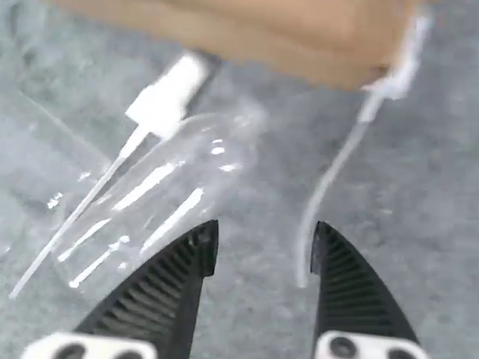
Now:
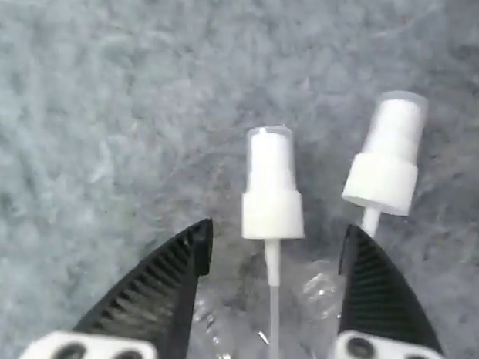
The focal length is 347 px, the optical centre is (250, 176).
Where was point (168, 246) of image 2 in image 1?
on the gripper
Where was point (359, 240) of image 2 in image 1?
on the gripper
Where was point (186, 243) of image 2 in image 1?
on the gripper
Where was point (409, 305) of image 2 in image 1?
on the gripper
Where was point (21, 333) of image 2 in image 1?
out of view
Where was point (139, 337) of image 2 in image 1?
on the gripper
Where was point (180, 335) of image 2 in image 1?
on the gripper
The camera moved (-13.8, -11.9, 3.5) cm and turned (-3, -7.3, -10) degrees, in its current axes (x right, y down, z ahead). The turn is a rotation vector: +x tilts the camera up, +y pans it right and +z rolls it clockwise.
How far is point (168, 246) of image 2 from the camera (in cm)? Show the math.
Same point in image 1: it moves with the camera, so can't triangulate
Depth ≈ 11.4 cm
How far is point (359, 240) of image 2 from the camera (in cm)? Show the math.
Same point in image 1: it moves with the camera, so can't triangulate
Depth ≈ 12.5 cm
